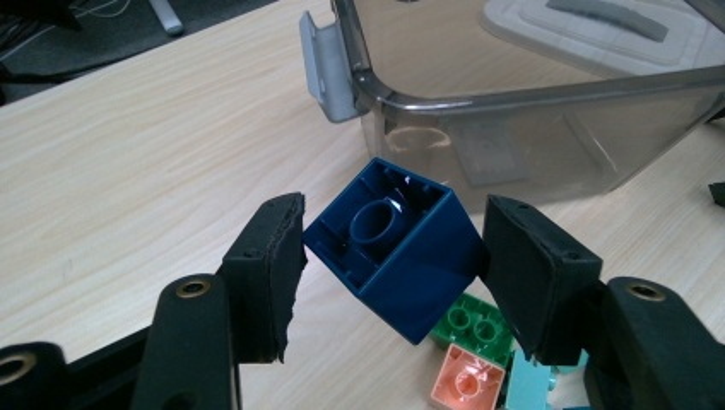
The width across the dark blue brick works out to 43 mm.
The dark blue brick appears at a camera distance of 86 mm.
